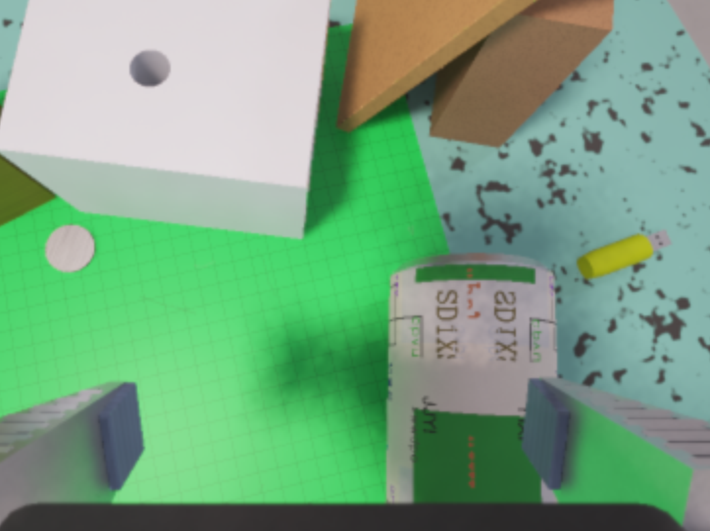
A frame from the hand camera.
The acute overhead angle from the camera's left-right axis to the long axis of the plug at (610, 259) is 21°.
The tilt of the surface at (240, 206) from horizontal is 90°.
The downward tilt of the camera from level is 77°.
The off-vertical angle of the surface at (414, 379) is 33°.
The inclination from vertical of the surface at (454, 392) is 62°.
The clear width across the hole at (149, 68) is 0.015 m.
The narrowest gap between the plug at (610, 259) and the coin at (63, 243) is 0.237 m.
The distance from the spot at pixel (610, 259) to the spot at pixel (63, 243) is 0.264 m.
